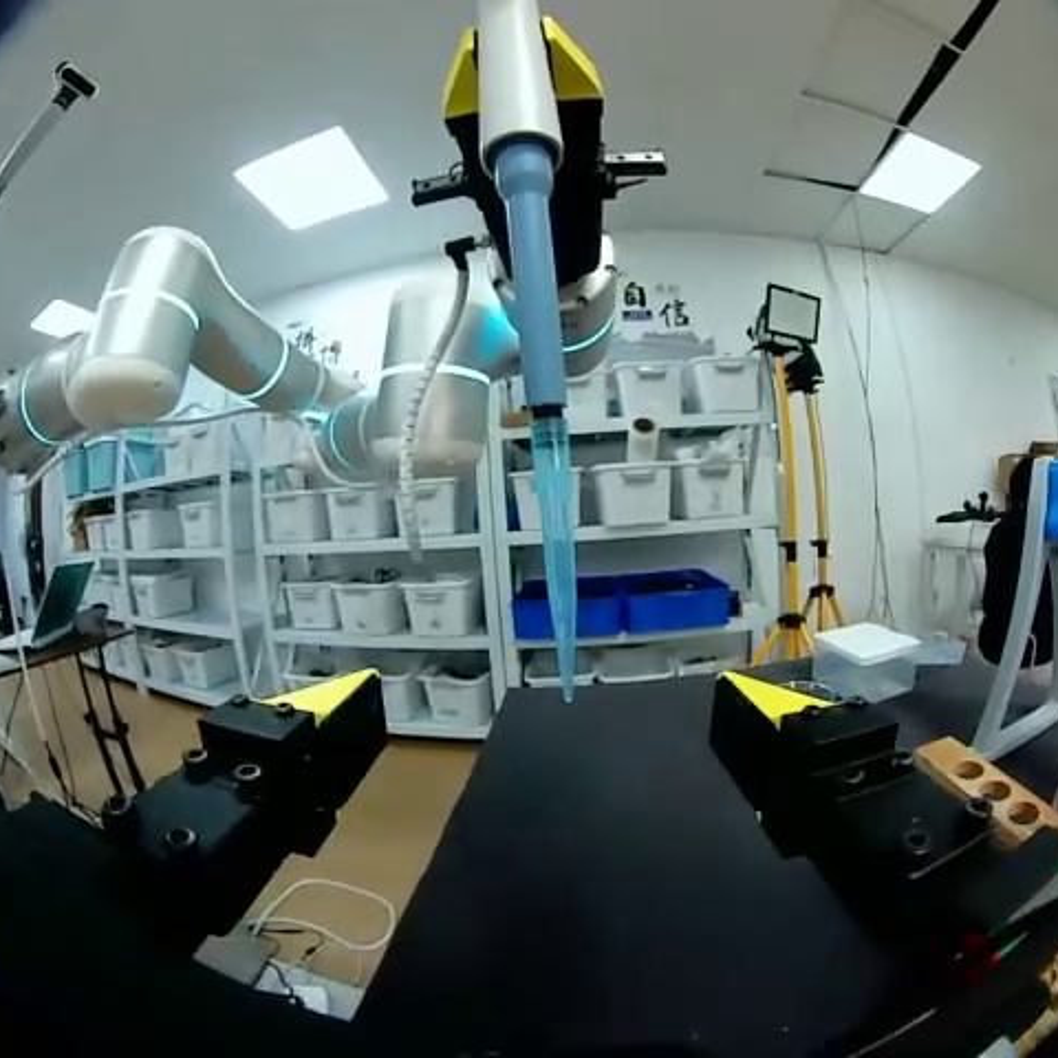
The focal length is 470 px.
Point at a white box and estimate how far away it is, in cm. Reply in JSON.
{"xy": [633, 490], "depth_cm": 170.5}
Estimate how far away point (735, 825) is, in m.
0.28
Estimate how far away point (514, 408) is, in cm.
229.4
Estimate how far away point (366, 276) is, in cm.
245.3
